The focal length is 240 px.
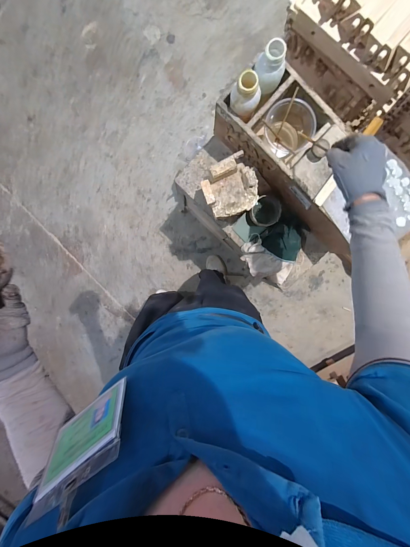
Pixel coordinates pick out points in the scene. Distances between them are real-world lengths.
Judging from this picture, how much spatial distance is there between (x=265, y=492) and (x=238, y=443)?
4.3 centimetres

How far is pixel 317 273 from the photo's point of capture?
133.4cm

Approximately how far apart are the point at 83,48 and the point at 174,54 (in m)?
0.466

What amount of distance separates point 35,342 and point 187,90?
1777 mm

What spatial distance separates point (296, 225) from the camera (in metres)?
0.691

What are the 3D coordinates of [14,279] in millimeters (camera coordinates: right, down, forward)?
(-1097, 33, 1361)

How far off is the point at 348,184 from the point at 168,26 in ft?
4.719

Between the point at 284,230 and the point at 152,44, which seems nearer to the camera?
the point at 284,230

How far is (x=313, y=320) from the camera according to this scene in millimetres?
1368

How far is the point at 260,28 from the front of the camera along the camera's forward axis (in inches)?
46.30

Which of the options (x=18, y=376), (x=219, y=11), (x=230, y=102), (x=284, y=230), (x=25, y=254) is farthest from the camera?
(x=25, y=254)

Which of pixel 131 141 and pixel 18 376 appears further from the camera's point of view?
pixel 131 141

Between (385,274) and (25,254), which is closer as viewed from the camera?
(385,274)

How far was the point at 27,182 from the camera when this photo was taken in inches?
52.72

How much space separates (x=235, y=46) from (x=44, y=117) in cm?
105.5

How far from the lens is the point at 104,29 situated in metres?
1.190

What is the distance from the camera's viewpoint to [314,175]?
0.540 m

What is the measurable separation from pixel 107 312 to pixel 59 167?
0.862 m

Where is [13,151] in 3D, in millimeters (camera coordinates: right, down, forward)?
(-1065, -677, 1316)

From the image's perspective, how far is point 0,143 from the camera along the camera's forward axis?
131.6cm

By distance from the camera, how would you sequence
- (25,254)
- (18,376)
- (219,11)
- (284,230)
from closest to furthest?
(18,376), (284,230), (219,11), (25,254)

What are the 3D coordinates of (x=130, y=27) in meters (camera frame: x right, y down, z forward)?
(-0.374, -1.235, 1.185)

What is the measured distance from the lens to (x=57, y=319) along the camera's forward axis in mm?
1500
